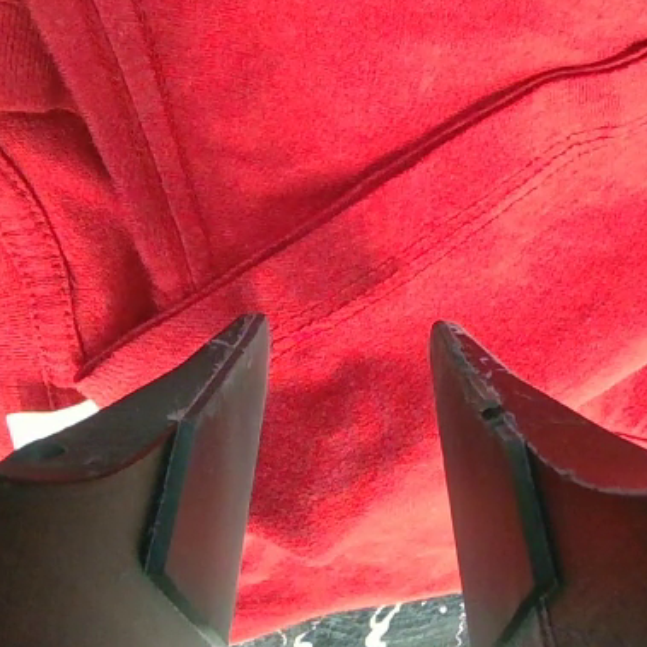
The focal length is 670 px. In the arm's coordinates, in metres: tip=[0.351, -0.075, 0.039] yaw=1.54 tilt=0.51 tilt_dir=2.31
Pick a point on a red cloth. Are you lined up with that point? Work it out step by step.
Red cloth: at (163, 84)
Where the gripper would land: (331, 307)
Gap right in the picture: about -0.031 m
Gap up in the picture: about 0.055 m
Picture right, in the arm's axes = (cos(yaw), sin(yaw)) = (cos(1.54), sin(1.54)) = (0.031, 1.000)
Picture up, in the arm's axes = (-sin(yaw), cos(yaw)) = (-1.000, 0.031)
Move = gap right * picture right + gap up * picture up = -0.031 * (0.031, 1.000) + 0.055 * (-1.000, 0.031) = (-0.056, -0.029) m
Goal = tip + move = (0.351, -0.075) + (-0.056, -0.029) = (0.295, -0.104) m
Length of the move = sqrt((-0.056)^2 + (-0.029)^2) = 0.063 m
Lined up (within 0.02 m)? 0.063 >= 0.02, so no
